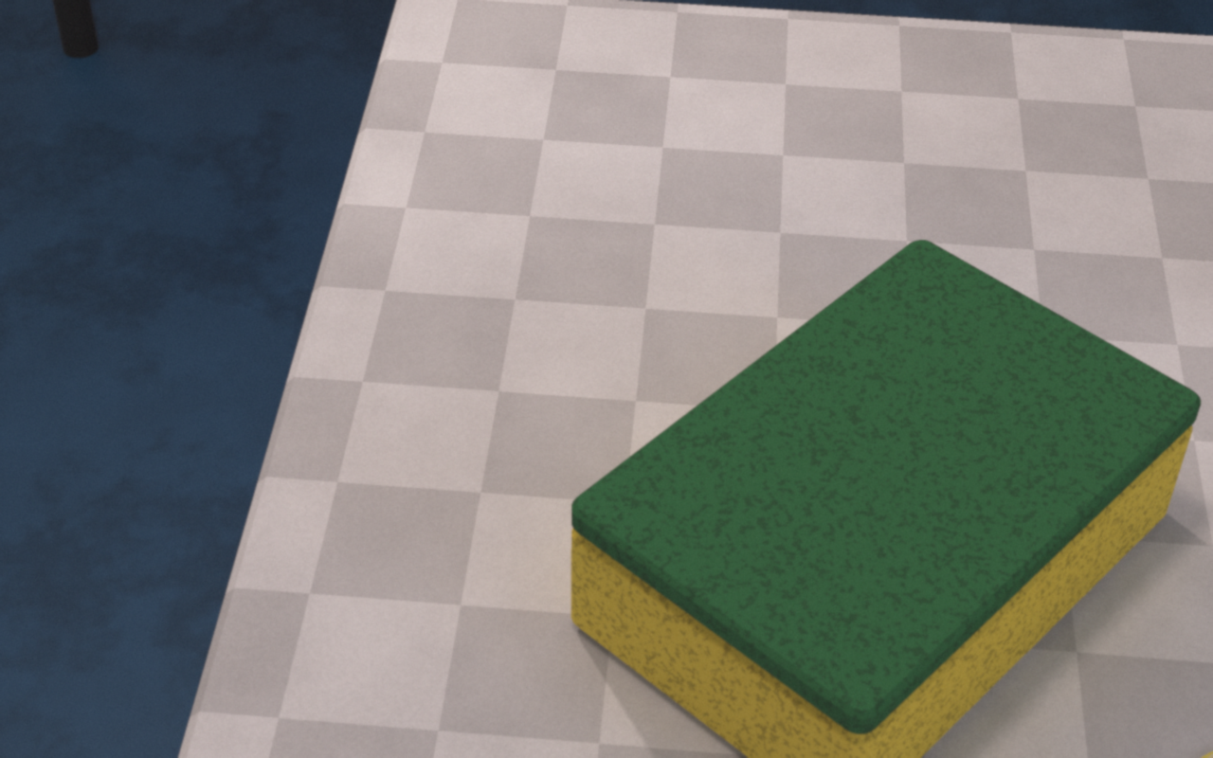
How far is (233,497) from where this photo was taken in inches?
48.33

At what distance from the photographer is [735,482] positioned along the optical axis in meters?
0.347

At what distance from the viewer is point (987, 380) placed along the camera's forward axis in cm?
36.7

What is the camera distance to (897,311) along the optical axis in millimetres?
380

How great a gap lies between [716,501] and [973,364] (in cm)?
6.1

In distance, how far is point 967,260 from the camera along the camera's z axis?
0.442 metres

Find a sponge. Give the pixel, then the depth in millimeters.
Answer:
(878, 514), 343 millimeters

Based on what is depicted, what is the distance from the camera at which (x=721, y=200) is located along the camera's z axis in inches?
17.93

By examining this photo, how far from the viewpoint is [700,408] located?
360mm

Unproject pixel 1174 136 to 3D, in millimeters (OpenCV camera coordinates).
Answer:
(137, -58, 475)

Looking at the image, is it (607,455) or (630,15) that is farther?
(630,15)

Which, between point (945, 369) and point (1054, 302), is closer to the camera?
point (945, 369)

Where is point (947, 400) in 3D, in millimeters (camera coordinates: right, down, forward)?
(63, 4, 363)

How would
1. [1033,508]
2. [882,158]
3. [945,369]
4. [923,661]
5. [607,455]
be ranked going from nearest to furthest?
[923,661] < [1033,508] < [945,369] < [607,455] < [882,158]

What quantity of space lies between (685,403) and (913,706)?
102 mm

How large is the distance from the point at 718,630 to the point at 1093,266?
15.9cm

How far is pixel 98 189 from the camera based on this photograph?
56.74 inches
